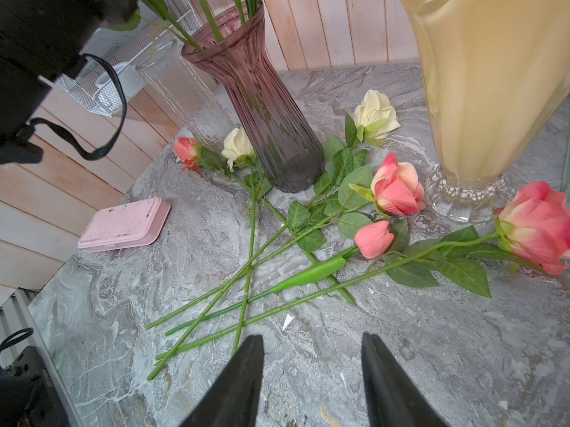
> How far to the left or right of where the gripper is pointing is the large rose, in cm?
right 19.0 centimetres
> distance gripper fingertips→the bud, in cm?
19.0 centimetres
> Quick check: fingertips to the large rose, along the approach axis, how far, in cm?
11.3 centimetres
